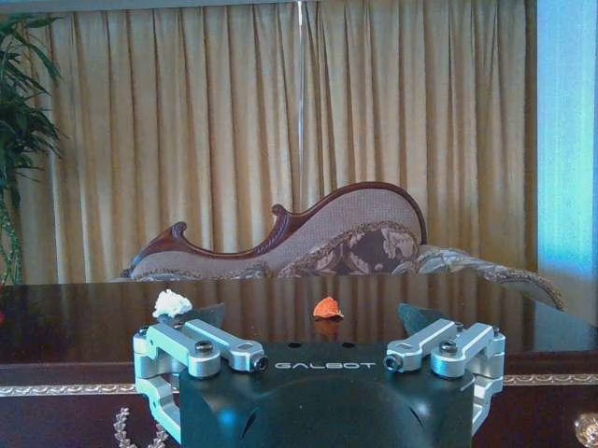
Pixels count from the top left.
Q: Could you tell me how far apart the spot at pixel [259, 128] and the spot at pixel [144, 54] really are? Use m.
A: The straight-line distance between the spot at pixel [259, 128] and the spot at pixel [144, 54] is 0.94 m.
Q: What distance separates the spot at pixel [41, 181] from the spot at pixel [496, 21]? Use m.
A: The segment joining the spot at pixel [41, 181] and the spot at pixel [496, 21] has a length of 3.36 m.
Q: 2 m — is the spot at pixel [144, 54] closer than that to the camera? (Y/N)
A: N
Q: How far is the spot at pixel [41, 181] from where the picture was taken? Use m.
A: The range from the camera to the spot at pixel [41, 181] is 2.55 m.
